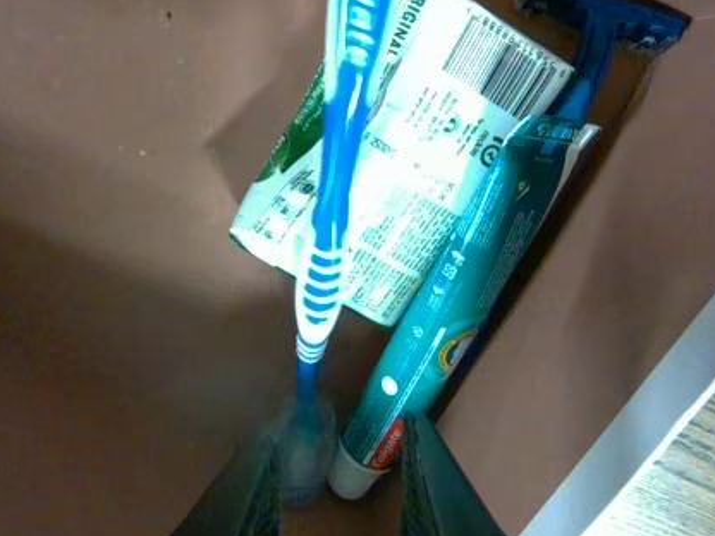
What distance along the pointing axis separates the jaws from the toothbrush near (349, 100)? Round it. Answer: 5 centimetres.
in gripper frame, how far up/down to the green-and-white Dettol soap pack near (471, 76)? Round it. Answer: Up 5 centimetres.
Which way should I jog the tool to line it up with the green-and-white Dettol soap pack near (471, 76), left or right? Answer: Right.
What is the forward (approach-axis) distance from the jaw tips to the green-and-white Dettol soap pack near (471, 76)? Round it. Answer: 7 centimetres.
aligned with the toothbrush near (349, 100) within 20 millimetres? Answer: No.
